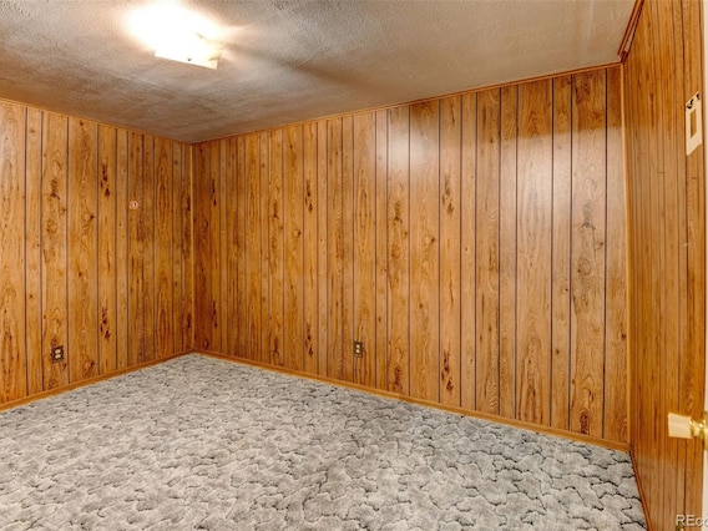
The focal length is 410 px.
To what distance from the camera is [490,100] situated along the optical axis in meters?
2.75

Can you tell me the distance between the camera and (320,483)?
212 cm

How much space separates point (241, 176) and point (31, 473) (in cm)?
278

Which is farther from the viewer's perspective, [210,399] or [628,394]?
[210,399]

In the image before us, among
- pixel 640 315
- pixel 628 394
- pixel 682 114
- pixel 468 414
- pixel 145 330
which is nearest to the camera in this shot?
pixel 682 114

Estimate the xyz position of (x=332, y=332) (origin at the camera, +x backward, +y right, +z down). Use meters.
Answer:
(-3.55, -0.19, 0.57)

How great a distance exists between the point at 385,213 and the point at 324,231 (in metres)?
0.61

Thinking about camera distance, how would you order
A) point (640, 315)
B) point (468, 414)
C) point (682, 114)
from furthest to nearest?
point (468, 414)
point (640, 315)
point (682, 114)

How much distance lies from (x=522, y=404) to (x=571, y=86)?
2.03 metres

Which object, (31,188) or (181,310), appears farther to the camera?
(181,310)

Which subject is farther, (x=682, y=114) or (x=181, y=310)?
(x=181, y=310)

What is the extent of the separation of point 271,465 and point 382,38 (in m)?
2.34

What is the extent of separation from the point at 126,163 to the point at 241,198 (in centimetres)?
106

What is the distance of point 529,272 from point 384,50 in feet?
5.28

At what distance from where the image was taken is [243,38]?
2068 millimetres

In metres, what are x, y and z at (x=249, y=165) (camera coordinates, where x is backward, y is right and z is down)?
(-3.99, -1.00, -0.97)

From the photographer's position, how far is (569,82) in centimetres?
251

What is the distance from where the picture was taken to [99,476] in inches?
85.6

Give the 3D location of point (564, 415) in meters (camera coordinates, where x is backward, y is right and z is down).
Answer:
(-2.58, 1.32, 0.95)

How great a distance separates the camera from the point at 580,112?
8.14 feet

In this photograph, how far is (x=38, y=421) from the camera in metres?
2.84

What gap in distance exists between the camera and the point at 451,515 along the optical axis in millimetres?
1869

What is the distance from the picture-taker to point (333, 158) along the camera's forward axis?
3.46 m
